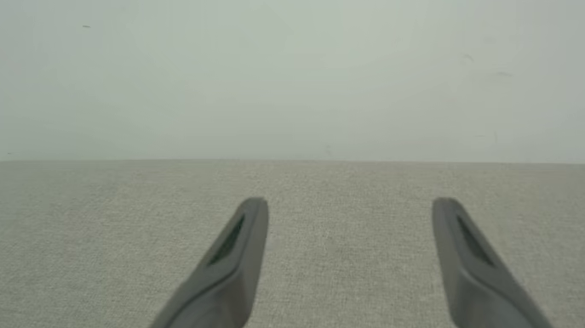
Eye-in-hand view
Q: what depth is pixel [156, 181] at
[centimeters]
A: 53.4 centimeters
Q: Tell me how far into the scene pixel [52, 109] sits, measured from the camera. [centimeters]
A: 82.5 centimeters
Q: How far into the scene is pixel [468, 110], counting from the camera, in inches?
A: 24.9 inches
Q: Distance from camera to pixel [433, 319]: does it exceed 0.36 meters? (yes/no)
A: No
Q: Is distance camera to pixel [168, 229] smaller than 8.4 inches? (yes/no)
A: No
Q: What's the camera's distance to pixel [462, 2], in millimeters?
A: 570 millimeters
